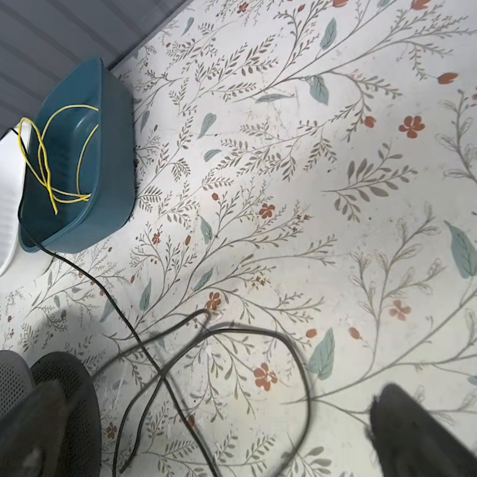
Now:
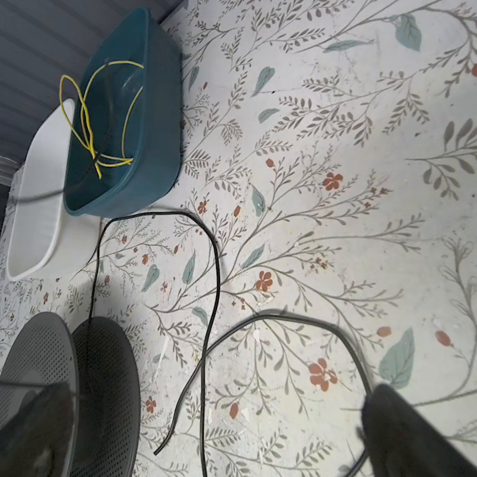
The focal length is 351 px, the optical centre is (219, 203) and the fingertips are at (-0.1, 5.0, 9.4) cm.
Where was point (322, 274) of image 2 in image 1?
[261, 290]
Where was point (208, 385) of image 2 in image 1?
[166, 402]
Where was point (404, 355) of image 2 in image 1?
[327, 351]
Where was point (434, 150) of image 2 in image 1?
[341, 183]
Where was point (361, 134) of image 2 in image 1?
[287, 171]
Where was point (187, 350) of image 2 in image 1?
[146, 372]
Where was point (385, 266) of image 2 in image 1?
[309, 279]
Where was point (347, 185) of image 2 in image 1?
[278, 213]
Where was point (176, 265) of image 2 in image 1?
[133, 294]
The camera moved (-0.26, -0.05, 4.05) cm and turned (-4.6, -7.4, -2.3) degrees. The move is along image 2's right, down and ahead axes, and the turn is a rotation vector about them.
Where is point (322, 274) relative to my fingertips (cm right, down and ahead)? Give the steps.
In image 1: (261, 290)
Lens distortion: small
With the camera's turn undone = (261, 290) rotated by (4.6, 7.4, 2.3) degrees = (304, 265)
Parallax in x = 304 - 322 = -18 px
Pixels from centre = 304 - 219 = 85 px
Depth = (focal length · move right - pixels from centre · move ahead) / parallax = (351 · (-0.26) - 85 · 4.05) / (-18) = (-91.26 - 344.25) / (-18) = -435.51 / (-18) = 24.2 cm
Right of the camera ≈ 7.1 cm
Down from the camera ≈ 4.6 cm
Offset = (right, down, depth) - fingertips = (7.1, 4.6, 24.2) - (-0.1, 5.0, 9.4) = (7.2, -0.4, 14.8) cm
If I closed now, would that point be between the fingertips? no
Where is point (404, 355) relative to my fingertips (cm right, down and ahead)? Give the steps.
In image 1: (327, 351)
Lens distortion: small
With the camera's turn undone = (327, 351) rotated by (4.6, 7.4, 2.3) degrees = (369, 330)
Parallax in x = 369 - 404 = -35 px
Pixels from centre = 369 - 219 = 150 px
Depth = (focal length · move right - pixels from centre · move ahead) / parallax = (351 · (-0.26) - 150 · 4.05) / (-35) = (-91.26 - 607.5) / (-35) = -698.76 / (-35) = 20.0 cm
Right of the camera ≈ 10.6 cm
Down from the camera ≈ 8.1 cm
Offset = (right, down, depth) - fingertips = (10.6, 8.1, 20.0) - (-0.1, 5.0, 9.4) = (10.7, 3.1, 10.6) cm
If I closed now, would that point be between the fingertips? no
